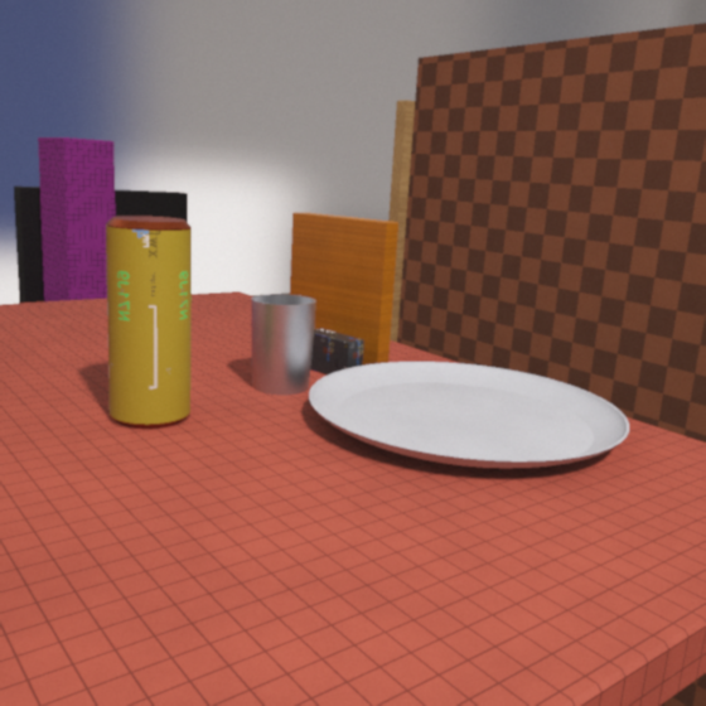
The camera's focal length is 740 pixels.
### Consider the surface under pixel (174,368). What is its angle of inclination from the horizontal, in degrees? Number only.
90

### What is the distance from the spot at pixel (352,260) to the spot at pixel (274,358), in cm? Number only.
12.6

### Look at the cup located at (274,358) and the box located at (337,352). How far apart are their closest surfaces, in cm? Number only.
3.1

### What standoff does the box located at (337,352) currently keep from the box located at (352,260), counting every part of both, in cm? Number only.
0.8

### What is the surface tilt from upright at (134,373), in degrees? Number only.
0

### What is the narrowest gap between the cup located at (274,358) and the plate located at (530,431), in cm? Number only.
1.8

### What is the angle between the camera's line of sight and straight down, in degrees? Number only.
76

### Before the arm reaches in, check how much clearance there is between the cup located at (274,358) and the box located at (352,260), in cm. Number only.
5.9

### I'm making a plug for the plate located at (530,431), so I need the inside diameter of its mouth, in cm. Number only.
21.9

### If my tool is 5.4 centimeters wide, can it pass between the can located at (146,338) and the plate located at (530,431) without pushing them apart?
Yep.

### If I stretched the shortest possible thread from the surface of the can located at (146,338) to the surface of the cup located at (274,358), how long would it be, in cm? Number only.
7.0

